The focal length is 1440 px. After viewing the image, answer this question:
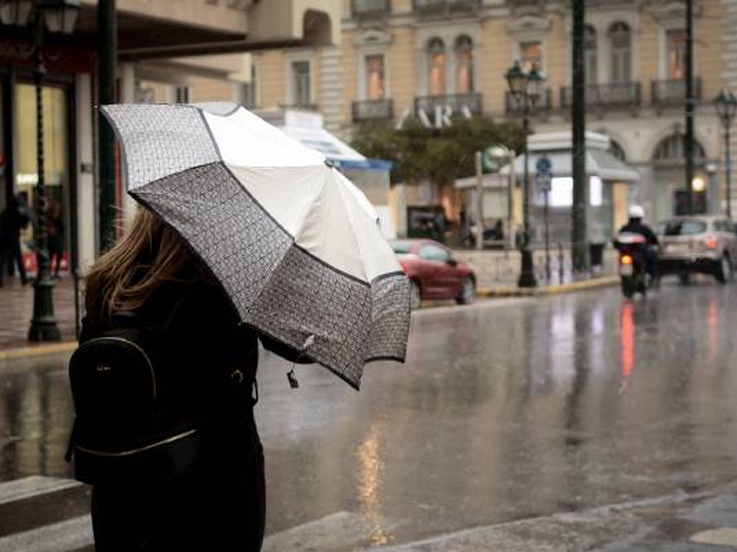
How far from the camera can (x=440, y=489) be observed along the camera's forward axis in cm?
845

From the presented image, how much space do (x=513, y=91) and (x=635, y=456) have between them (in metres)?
22.2

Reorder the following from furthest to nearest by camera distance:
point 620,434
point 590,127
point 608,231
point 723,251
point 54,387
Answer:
1. point 590,127
2. point 608,231
3. point 723,251
4. point 54,387
5. point 620,434

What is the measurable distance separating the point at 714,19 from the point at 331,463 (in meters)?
51.7

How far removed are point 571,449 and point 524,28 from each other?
53.2m

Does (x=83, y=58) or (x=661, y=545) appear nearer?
(x=661, y=545)

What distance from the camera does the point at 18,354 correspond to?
16486mm

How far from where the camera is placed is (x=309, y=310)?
383 centimetres

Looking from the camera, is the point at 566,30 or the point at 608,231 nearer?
the point at 608,231

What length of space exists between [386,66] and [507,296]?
120 feet

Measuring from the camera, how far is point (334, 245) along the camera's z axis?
13.0ft

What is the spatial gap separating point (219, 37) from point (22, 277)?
21.9 feet

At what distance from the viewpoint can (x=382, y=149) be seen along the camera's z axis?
59.2 meters

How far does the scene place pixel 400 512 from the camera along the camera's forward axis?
25.7ft

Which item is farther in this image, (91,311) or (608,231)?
(608,231)

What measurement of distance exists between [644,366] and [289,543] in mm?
8395

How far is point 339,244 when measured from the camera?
3995 mm

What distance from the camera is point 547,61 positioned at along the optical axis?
6125cm

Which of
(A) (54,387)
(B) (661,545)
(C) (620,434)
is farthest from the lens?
(A) (54,387)

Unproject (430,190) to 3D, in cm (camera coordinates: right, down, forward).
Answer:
(271, -374, 6318)

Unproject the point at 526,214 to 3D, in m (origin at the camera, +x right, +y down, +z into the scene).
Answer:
(3.52, -1.38, 32.06)

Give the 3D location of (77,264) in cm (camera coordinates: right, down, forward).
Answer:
(-644, -24, 3181)

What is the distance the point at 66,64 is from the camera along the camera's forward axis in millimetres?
33113
